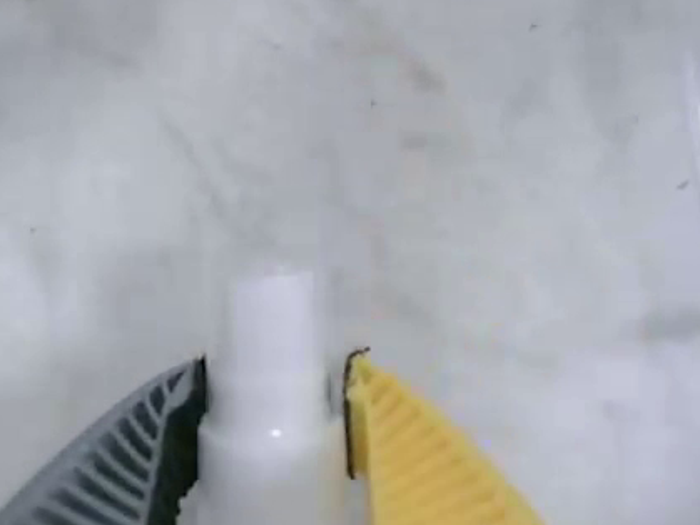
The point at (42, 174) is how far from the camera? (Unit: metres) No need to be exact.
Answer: 0.15 m
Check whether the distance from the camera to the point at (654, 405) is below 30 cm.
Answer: yes
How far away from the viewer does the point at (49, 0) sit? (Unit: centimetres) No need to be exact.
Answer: 15 cm
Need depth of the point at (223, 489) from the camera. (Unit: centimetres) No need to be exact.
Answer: 12 cm
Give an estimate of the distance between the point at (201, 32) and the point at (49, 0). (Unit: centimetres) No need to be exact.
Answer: 3 cm
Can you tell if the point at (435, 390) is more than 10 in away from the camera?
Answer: no
